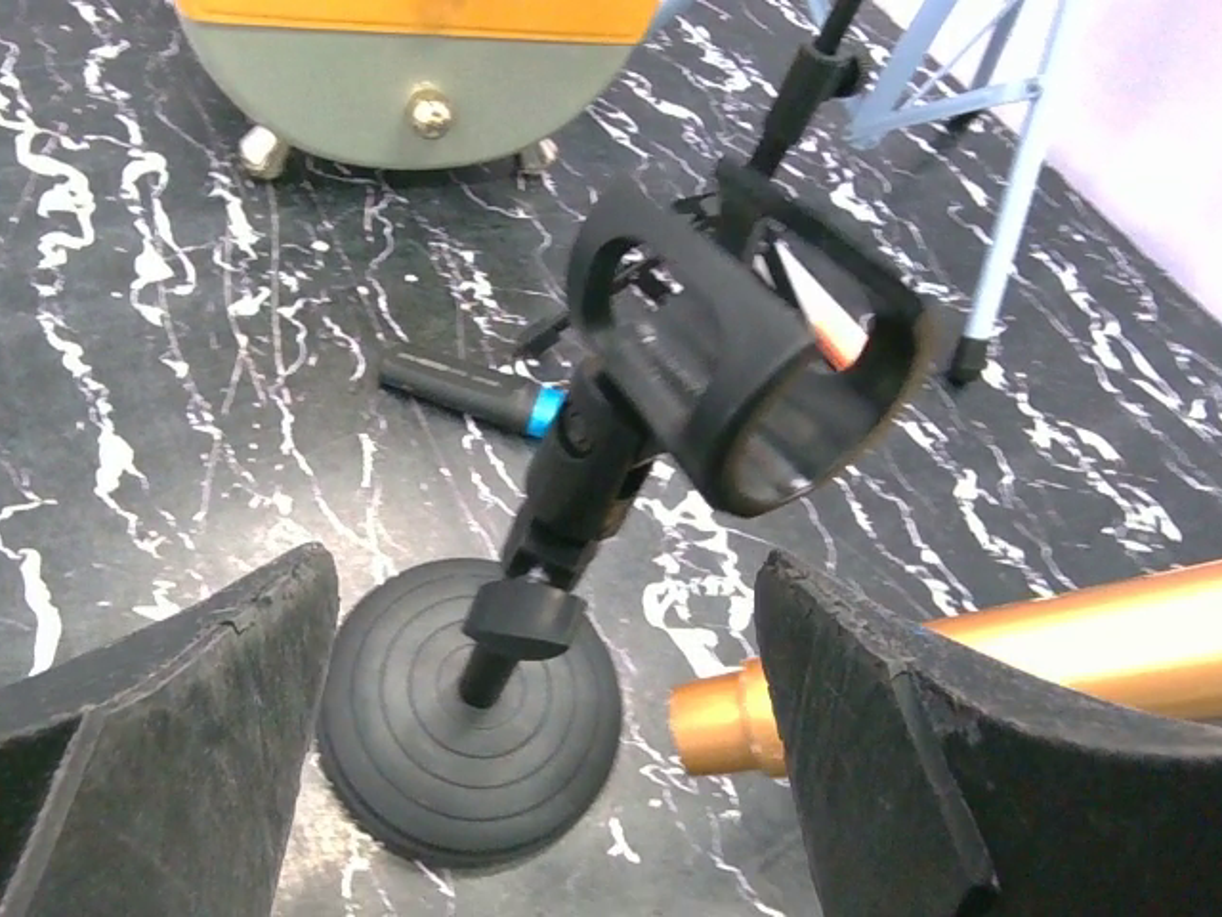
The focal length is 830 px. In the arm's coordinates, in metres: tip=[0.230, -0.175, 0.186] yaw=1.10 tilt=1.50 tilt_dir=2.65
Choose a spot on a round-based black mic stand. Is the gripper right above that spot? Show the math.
Round-based black mic stand: at (472, 692)
Where the gripper would land: (503, 639)
Gap right in the picture ≈ 0.012 m (measured parallel to the ground, though from here the point appears left of the landing spot)
Gap up in the picture ≈ 0.030 m (measured parallel to the ground, though from here the point appears below the landing spot)
Picture right, in the arm's axes = (cos(yaw), sin(yaw)) = (cos(1.10), sin(1.10)) = (0.454, 0.891)
Picture up, in the arm's axes = (-sin(yaw), cos(yaw)) = (-0.891, 0.454)
Move = gap right * picture right + gap up * picture up = 0.012 * (0.454, 0.891) + 0.030 * (-0.891, 0.454) = (-0.021, 0.024) m
Target = tip + move = (0.230, -0.175) + (-0.021, 0.024) = (0.209, -0.151) m
Distance to move = sqrt((-0.021)^2 + 0.024^2) = 0.032 m
Lined up (within 0.02 m)? 0.032 >= 0.02, so no
